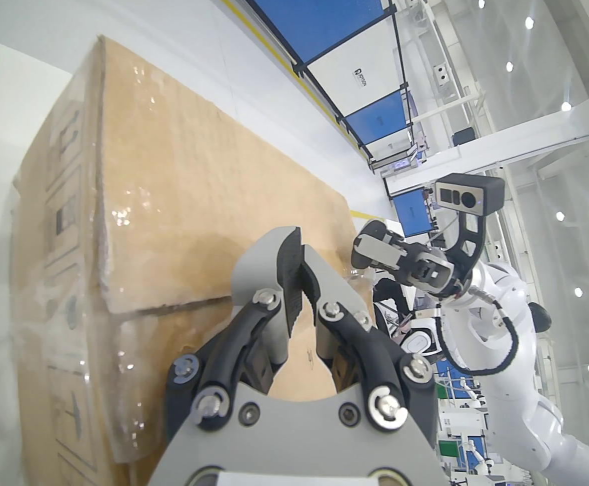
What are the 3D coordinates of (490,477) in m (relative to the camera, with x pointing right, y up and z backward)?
(3.801, -4.582, -3.920)

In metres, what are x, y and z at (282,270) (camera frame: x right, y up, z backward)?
(-0.005, -0.012, -0.104)

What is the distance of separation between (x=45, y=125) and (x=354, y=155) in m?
4.746

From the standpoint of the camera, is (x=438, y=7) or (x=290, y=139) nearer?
(x=290, y=139)

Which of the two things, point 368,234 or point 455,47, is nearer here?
point 368,234

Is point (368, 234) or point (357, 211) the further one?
point (357, 211)

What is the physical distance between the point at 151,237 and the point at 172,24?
1.686 metres

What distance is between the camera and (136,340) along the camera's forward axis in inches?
3.31

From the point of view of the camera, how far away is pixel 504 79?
204.77 inches

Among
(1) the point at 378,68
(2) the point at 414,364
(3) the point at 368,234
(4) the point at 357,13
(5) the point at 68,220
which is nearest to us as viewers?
(2) the point at 414,364

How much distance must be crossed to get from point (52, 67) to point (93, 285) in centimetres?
27.6

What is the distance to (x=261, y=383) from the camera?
8.4 centimetres

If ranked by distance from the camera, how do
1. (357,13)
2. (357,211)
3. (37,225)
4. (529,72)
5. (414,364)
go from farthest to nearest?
(529,72) > (357,211) > (357,13) > (37,225) > (414,364)

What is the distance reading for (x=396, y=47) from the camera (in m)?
2.576

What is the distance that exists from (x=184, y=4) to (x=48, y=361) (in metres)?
1.938

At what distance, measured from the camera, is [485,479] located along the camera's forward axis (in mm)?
3908

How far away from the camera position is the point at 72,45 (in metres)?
0.766

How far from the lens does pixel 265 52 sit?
2.094 m

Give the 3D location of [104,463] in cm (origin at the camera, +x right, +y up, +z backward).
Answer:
(-6.2, -7.2, -7.1)

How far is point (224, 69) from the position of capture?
151.6 centimetres

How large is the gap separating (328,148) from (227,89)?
1.892 m

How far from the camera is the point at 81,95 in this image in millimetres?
98
